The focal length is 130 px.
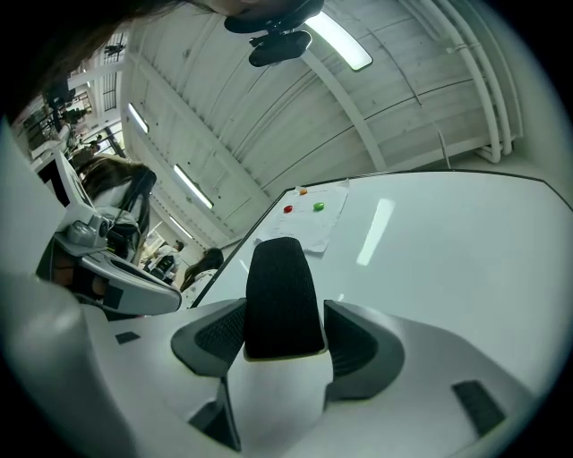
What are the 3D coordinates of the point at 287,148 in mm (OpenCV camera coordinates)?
(14, -1060, 1553)

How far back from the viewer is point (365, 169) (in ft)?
4.363

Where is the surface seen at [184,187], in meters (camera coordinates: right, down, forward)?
(-2.352, -1.046, 2.612)

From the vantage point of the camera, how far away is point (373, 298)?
0.467ft

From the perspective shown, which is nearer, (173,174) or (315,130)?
(315,130)

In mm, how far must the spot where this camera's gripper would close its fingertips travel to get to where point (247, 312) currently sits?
30

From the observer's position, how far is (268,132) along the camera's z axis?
1.490m

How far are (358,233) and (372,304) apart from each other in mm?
131

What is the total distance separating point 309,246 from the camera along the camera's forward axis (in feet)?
0.852

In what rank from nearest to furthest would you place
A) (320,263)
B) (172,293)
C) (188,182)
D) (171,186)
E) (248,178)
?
(172,293)
(320,263)
(248,178)
(188,182)
(171,186)

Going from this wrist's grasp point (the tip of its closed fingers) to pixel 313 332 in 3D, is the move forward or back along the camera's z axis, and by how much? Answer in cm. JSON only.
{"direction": "back", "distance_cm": 3.7}

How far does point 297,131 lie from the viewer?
4.464 feet

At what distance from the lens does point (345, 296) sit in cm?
16.1

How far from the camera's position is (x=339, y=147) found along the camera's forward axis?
4.255 feet

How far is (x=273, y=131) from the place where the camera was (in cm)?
144.8

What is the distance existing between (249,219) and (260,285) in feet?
9.711

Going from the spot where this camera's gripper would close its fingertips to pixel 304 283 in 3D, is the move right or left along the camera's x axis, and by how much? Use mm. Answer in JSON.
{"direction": "right", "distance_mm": 20}

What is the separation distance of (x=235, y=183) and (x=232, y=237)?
182.4 centimetres

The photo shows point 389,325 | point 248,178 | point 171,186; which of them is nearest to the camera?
point 389,325

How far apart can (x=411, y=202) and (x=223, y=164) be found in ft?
7.566

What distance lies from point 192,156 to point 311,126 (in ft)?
7.932

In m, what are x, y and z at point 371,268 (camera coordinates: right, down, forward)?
(0.122, 0.052, 0.174)

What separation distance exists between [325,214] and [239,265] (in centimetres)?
24.0

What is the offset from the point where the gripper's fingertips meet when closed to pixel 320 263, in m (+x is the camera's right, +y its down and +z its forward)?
(0.063, -0.001, 0.114)

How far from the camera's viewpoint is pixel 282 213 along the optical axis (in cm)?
41.8

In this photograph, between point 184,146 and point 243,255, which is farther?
point 184,146
